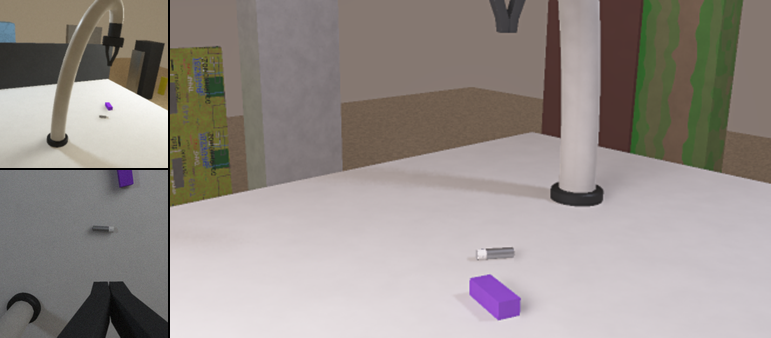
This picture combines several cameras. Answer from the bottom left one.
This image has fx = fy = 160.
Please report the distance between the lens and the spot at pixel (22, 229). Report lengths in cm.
40.5 cm
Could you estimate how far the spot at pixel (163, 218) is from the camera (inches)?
14.6 in
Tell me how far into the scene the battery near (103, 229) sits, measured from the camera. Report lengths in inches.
14.8 in
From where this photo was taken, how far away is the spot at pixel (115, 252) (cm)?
40.3 cm
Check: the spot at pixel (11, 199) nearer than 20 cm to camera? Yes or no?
no
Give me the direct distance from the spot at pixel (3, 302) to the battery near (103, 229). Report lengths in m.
0.348 m
